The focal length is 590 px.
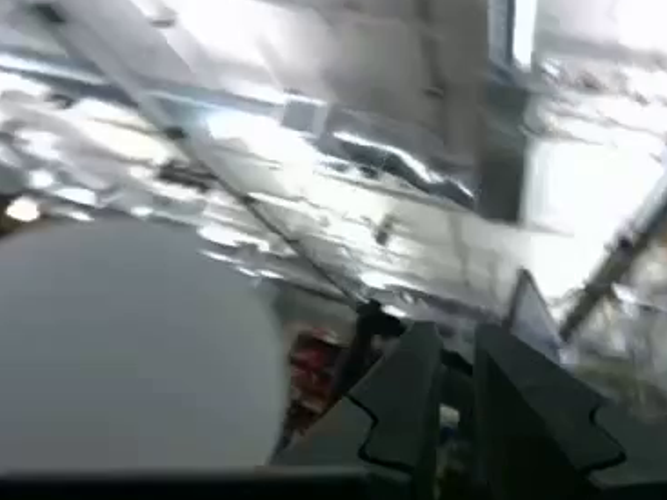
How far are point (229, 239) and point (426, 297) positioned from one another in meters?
1.658

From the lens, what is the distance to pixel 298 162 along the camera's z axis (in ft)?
12.462

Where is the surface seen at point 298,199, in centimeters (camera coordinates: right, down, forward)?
(-23.1, -36.1, 423.6)

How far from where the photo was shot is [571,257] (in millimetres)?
3622

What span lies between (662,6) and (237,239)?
11.805 ft

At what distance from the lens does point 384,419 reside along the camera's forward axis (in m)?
0.068

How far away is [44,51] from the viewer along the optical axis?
11.817 ft

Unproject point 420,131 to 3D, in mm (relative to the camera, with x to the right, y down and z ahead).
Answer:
(471, -631, 3111)

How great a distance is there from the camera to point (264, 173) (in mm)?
4058

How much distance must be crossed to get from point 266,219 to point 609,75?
2.907m

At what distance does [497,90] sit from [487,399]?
8.948ft

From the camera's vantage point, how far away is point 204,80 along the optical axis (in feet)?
11.065

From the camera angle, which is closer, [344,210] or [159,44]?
[159,44]

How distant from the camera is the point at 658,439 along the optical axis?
60mm

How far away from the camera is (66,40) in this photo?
3.447m

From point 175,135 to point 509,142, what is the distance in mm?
2236

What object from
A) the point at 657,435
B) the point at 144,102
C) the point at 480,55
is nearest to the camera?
the point at 657,435

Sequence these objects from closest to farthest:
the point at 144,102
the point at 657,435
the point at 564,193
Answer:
the point at 657,435 < the point at 564,193 < the point at 144,102

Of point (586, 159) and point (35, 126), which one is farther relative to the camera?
point (35, 126)

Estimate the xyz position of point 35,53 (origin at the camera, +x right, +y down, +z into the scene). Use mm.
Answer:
(-1729, -1152, 3650)

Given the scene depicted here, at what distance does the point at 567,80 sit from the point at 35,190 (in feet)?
13.231

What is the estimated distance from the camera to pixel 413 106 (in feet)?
9.659

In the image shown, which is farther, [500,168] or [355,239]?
[355,239]
